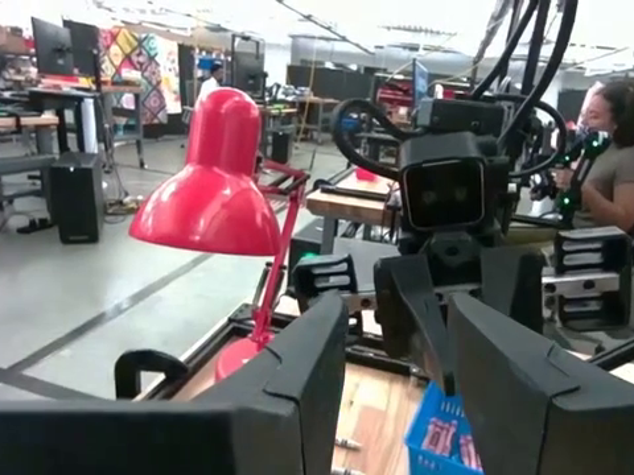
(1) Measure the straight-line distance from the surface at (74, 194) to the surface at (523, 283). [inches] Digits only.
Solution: 142.1
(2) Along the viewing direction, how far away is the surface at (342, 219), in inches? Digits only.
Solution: 70.4
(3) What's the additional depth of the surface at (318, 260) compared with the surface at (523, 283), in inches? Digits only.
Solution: 2.7
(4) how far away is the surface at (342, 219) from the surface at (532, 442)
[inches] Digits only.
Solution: 68.3
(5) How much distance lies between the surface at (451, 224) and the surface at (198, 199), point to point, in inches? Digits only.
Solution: 7.5
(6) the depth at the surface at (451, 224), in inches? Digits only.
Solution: 9.5
